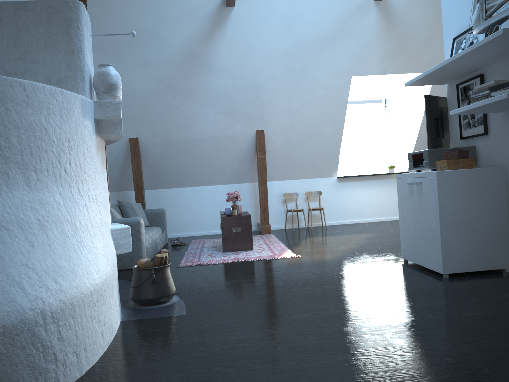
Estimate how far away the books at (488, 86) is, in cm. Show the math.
Opposite edges: (473, 90), (507, 80)
True size ≈ 28.1 cm
Apparent size = √((507 − 473)² + (90 − 80)²) = 35 px
Focal length ≈ 440 px
Distance from the camera = focal length × true size ÷ apparent size = 440 × 28.1 ÷ 35 = 353.3 cm
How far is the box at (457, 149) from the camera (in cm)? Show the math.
Opposite edges: (447, 149), (464, 148)
True size ≈ 15.0 cm
Apparent size = √((464 − 447)² + (149 − 148)²) = 17 px
Distance from the camera = focal length × true size ÷ apparent size = 440 × 15.0 ÷ 17 = 388.2 cm
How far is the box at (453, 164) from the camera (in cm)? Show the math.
Opposite edges: (436, 165), (475, 162)
True size ≈ 35.2 cm
Apparent size = √((475 − 436)² + (165 − 162)²) = 39 px
Distance from the camera = focal length × true size ÷ apparent size = 440 × 35.2 ÷ 39 = 397.1 cm
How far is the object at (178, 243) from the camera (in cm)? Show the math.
Opposite edges: (171, 245), (187, 243)
True size ≈ 26.4 cm
Apparent size = √((187 − 171)² + (245 − 243)²) = 16 px
Distance from the camera = focal length × true size ÷ apparent size = 440 × 26.4 ÷ 16 = 726.0 cm
